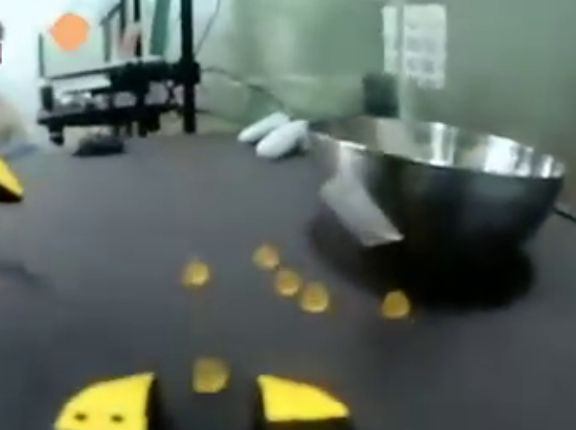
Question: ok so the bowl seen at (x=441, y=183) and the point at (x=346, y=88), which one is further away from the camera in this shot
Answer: the point at (x=346, y=88)

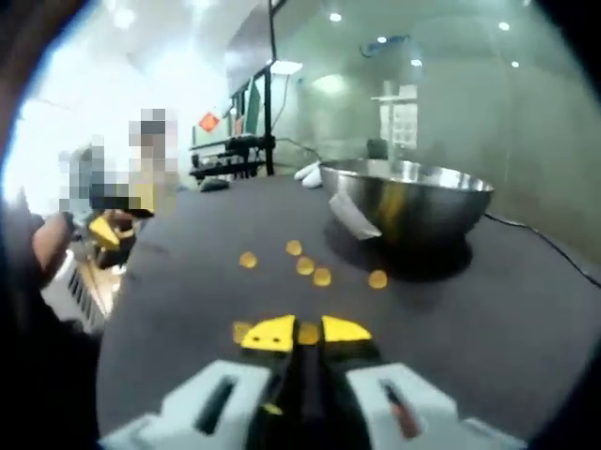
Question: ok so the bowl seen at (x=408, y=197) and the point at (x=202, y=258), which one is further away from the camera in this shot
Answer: the point at (x=202, y=258)

